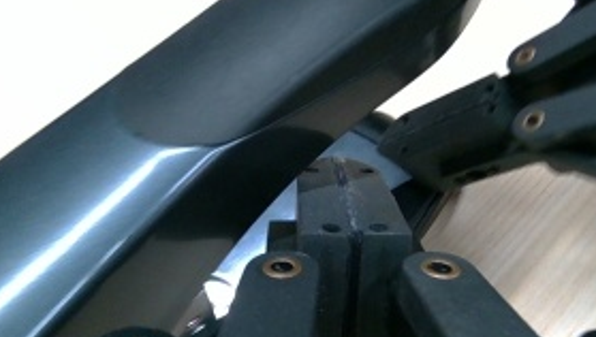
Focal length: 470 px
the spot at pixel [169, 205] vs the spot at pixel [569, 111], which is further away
spot at pixel [569, 111]
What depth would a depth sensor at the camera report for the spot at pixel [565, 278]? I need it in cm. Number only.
14.6
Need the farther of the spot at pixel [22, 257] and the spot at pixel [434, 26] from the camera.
spot at pixel [434, 26]
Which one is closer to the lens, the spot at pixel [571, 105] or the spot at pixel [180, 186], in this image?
spot at pixel [180, 186]
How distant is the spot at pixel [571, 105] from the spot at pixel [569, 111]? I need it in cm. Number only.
0.2
